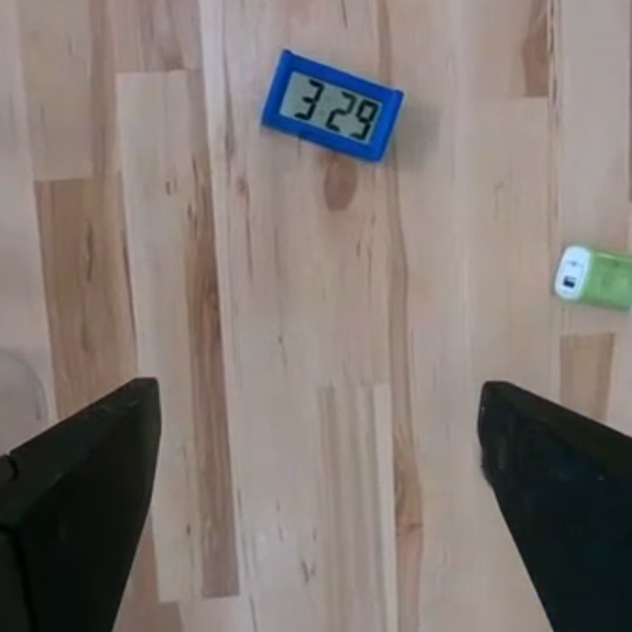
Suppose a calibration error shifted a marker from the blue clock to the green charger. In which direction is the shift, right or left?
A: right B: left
A
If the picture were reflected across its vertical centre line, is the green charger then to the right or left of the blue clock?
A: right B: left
B
